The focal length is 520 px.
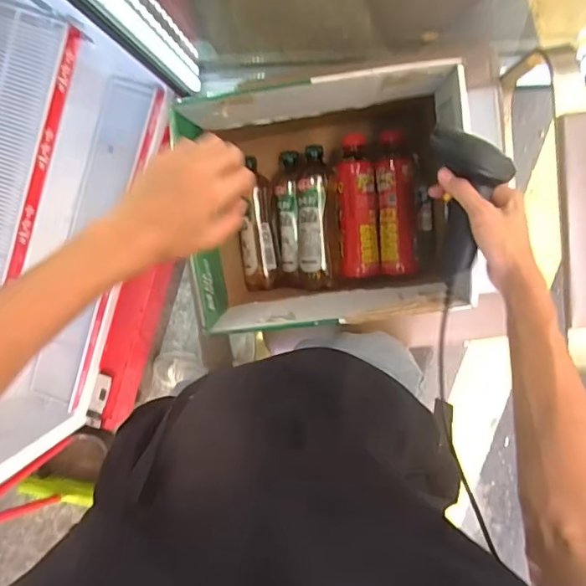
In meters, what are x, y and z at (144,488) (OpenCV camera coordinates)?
(-0.116, 0.152, 0.408)

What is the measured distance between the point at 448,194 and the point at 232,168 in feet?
0.77

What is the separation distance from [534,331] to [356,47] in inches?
47.24

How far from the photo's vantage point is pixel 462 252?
0.57 m

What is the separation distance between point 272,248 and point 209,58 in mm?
497

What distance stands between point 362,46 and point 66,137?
816mm

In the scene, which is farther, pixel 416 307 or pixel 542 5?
pixel 542 5

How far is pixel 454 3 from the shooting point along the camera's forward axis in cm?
140.9

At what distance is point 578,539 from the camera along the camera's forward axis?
0.38 m

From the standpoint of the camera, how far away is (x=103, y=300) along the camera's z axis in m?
1.24

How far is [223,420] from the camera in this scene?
459 millimetres

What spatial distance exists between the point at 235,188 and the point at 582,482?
0.38 m

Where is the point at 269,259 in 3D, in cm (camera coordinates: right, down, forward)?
(-4.3, -5.9, 93.6)

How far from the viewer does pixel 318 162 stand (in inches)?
34.22

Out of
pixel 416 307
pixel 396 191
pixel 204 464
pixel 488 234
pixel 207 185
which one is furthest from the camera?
pixel 396 191

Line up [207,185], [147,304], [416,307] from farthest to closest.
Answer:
[147,304]
[416,307]
[207,185]

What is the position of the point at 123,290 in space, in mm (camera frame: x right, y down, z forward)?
(-423, -5, 1306)

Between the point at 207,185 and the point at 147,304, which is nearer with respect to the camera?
the point at 207,185

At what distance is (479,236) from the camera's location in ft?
1.75

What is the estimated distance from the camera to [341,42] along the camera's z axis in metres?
1.45

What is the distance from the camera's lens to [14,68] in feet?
2.83

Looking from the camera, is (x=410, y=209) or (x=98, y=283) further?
(x=410, y=209)

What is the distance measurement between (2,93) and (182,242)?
617 mm
